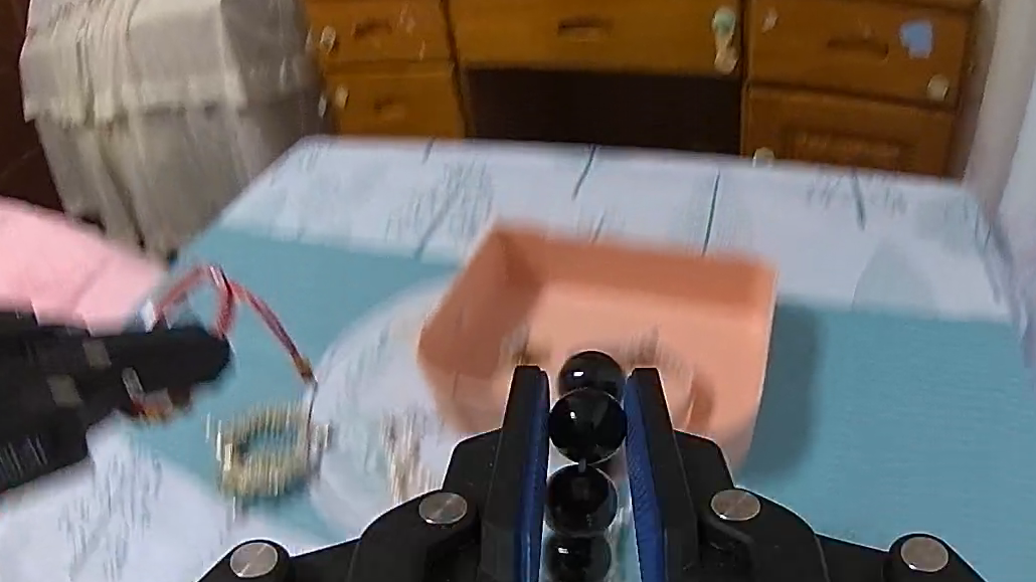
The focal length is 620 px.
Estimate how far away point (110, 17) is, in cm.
121.8
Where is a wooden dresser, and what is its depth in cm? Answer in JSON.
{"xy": [837, 53], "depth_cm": 83.8}
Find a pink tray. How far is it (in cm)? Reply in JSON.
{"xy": [535, 299], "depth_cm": 41.2}
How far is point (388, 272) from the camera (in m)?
0.45
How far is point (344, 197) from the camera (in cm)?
54.6
